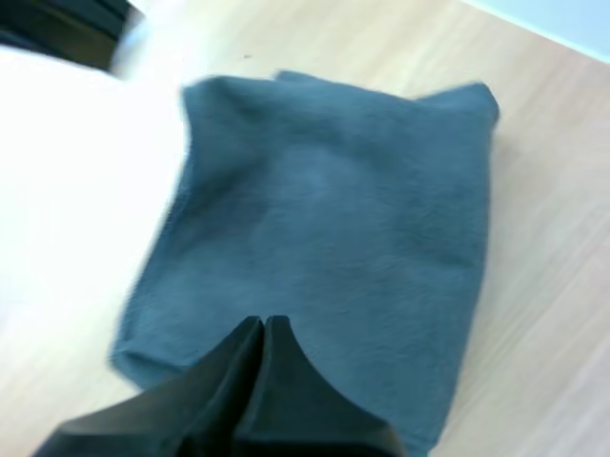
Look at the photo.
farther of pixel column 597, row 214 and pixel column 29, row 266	pixel column 29, row 266
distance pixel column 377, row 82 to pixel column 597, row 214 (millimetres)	158
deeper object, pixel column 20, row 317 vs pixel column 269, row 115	pixel column 20, row 317
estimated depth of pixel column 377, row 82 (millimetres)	261
